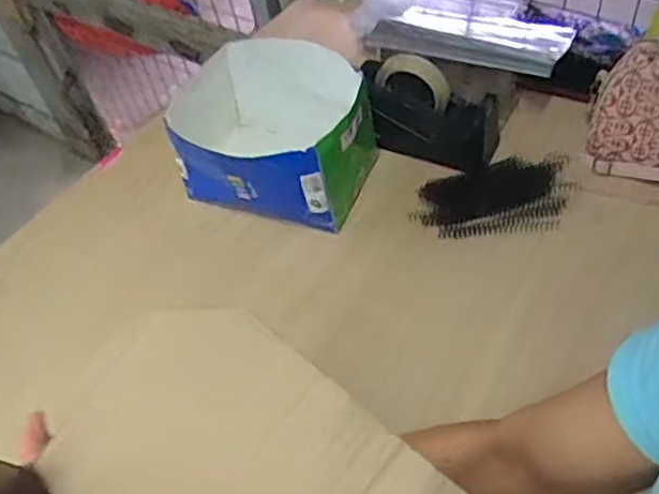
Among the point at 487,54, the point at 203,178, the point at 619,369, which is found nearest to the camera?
the point at 619,369

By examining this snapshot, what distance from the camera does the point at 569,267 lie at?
878 millimetres

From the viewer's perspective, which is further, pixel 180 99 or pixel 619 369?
pixel 180 99

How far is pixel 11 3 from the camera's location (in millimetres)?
2151

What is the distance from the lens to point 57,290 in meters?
0.822

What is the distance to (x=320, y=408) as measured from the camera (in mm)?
345

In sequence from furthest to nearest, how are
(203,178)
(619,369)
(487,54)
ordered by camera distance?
(487,54) → (203,178) → (619,369)

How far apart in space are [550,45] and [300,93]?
0.387 m

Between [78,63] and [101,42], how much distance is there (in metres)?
0.213

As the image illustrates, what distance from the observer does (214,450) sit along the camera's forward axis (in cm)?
35.5

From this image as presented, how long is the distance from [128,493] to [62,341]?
460 millimetres

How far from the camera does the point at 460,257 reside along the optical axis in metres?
0.872

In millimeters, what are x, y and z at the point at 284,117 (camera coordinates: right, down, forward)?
(-66, -195, 1012)

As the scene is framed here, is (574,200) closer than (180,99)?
Yes

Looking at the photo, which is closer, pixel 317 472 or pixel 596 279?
pixel 317 472

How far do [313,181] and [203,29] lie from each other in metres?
0.994

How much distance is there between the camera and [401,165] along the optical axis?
39.08 inches

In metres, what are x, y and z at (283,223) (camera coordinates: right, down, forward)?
(-0.060, -0.031, 0.888)

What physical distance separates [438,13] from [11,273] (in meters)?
0.770

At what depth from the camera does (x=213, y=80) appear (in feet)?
3.176

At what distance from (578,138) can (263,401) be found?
0.854 m

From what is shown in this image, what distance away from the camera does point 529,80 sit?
0.970 m

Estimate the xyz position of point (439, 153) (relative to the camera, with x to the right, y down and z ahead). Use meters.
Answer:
(0.161, -0.136, 0.959)
